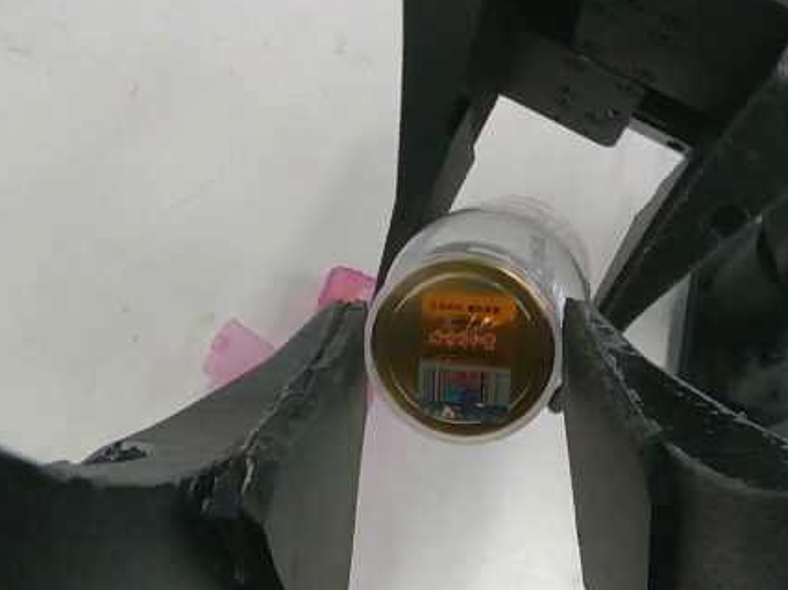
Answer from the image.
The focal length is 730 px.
the vial at (468, 307) distance from fingertips (inches) = 0.3
